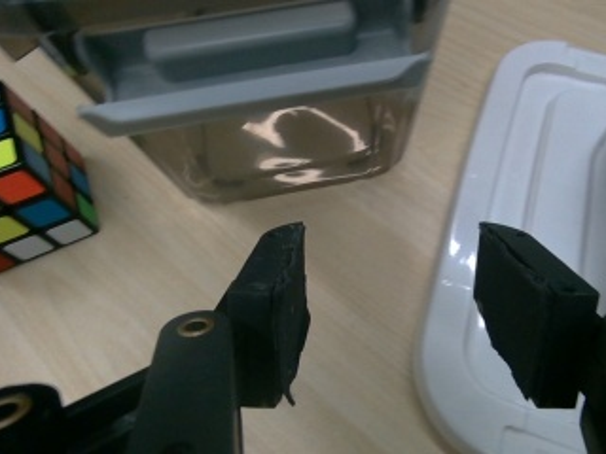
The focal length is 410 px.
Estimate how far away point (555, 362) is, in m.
0.072
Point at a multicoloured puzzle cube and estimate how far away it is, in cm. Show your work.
Position in the image: (25, 212)
Edges: (26, 106), (26, 260)
Apparent size = 260 - 106 = 154 px
Actual size ~ 7.3 cm
Distance from the camera = focal length * actual size / apparent size = 410 * 7.3 / 154 = 19.4 cm
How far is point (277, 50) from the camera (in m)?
0.118
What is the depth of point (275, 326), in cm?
7.2
